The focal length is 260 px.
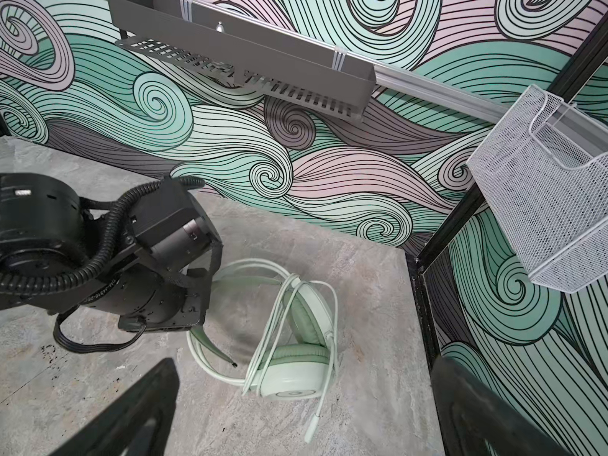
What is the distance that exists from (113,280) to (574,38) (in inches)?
28.03

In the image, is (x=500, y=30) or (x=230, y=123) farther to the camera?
(x=230, y=123)

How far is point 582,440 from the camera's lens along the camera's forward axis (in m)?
0.322

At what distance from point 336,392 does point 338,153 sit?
0.463m

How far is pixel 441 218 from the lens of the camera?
0.676m

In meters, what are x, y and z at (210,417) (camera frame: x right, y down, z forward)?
(-0.138, 0.260, 0.385)

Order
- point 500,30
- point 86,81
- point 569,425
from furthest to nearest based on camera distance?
point 86,81 > point 500,30 > point 569,425

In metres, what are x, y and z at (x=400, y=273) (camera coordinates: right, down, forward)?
(0.252, 0.110, 0.677)

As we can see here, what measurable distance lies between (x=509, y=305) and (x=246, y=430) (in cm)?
48.3

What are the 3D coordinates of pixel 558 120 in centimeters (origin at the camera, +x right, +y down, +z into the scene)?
(37.2, -14.9, 37.3)

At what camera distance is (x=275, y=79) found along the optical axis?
15.08 inches

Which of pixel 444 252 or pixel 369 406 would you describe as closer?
pixel 369 406

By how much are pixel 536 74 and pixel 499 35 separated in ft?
0.325

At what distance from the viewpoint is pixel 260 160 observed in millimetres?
659

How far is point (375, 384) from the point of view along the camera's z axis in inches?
18.60

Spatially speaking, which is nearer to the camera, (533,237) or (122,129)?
(533,237)

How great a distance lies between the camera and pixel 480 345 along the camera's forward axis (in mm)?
508

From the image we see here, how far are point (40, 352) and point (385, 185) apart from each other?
70.6 cm

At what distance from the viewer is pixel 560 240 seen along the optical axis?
30.8 centimetres

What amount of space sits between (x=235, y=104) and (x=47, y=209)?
480 mm

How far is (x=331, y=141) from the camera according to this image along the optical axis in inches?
23.61

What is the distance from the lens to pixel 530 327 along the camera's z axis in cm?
41.9

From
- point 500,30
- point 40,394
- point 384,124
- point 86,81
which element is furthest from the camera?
point 86,81
